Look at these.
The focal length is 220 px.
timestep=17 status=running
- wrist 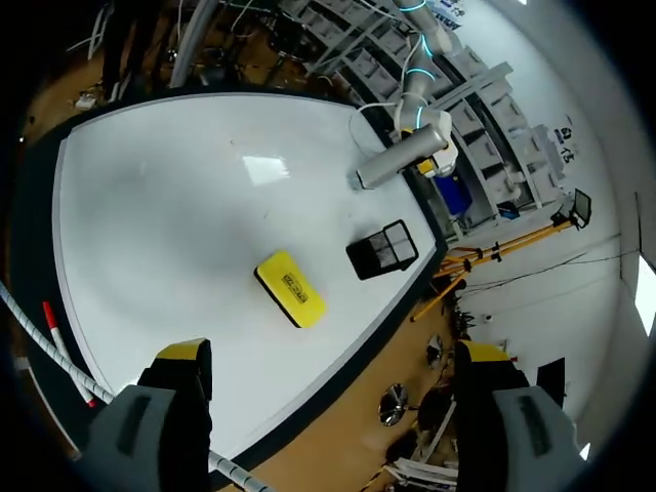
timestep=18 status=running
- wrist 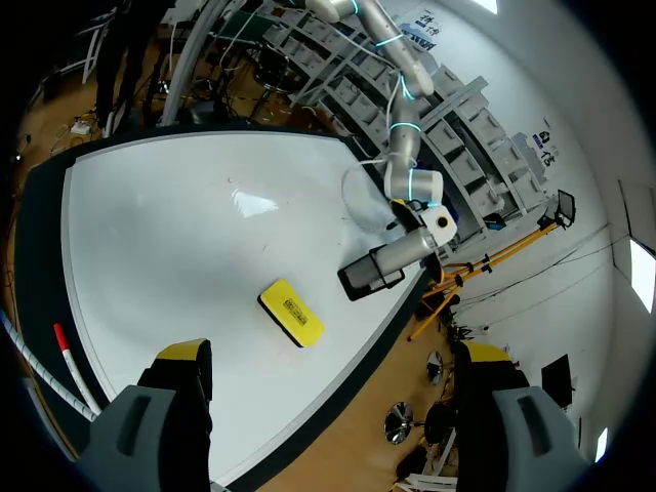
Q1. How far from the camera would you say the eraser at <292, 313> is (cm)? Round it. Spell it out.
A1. Thirty-one centimetres.

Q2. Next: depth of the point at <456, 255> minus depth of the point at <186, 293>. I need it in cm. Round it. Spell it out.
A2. One hundred sixty-nine centimetres.

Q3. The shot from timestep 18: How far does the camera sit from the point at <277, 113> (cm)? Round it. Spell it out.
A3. One hundred eighty-six centimetres.

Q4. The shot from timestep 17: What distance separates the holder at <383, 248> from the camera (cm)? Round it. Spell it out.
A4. Thirty-five centimetres.

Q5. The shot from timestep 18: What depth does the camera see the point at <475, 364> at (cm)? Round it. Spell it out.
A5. Seven centimetres.

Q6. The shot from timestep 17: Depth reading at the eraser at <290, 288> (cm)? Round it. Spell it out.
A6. Twenty-nine centimetres.

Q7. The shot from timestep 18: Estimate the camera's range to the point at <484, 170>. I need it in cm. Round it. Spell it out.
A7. One hundred fifty-three centimetres.

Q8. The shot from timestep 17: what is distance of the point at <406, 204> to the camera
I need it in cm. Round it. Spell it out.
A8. Sixty-four centimetres.

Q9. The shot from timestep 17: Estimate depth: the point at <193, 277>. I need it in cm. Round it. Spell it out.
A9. Twenty-three centimetres.

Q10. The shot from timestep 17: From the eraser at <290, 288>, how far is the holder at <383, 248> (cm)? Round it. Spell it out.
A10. Sixteen centimetres.

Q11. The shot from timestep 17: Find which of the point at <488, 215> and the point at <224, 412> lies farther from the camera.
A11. The point at <488, 215>.

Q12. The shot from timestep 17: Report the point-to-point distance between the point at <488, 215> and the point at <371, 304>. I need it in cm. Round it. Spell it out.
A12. Two hundred nine centimetres.

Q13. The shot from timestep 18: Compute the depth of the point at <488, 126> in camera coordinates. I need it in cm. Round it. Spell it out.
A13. One hundred twenty-six centimetres.

